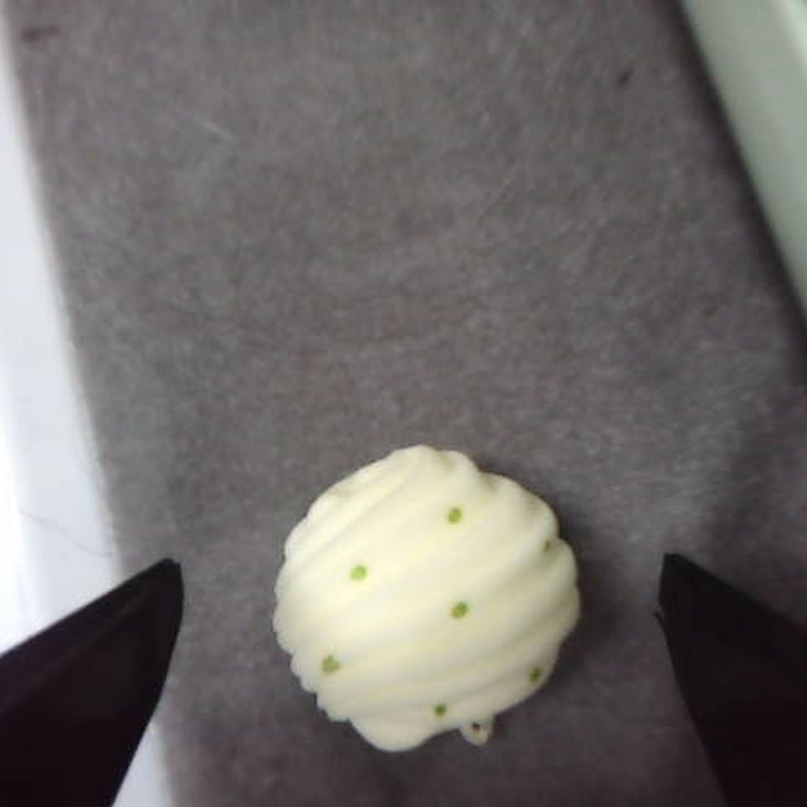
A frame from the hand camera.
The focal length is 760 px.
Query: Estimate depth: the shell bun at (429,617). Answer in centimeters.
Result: 13.0 cm
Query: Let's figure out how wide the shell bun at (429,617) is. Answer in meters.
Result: 0.054 m
